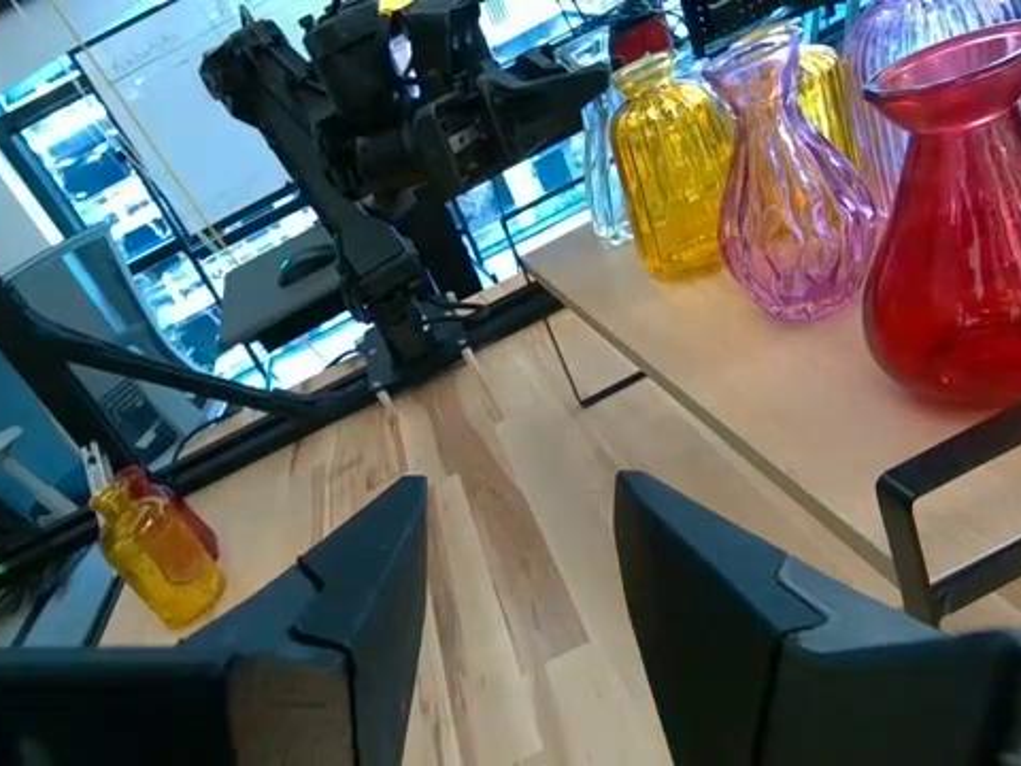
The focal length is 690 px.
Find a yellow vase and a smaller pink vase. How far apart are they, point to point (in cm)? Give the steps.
Yellow vase: at (668, 126), depth ~ 34.9 cm
Smaller pink vase: at (800, 222), depth ~ 27.4 cm
Offset across the image ~ 7.3 cm
Depth offset = 34.9 - 27.4 = 7.5 cm
Straight-line distance = sqrt(offset across the image**2 + depth offset**2) = sqrt(7.3**2 + 7.5**2) = 10.5 cm
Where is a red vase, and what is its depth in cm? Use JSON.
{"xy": [994, 286], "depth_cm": 18.9}
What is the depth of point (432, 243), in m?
1.170
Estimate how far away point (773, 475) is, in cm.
23.8
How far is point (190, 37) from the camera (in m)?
3.116
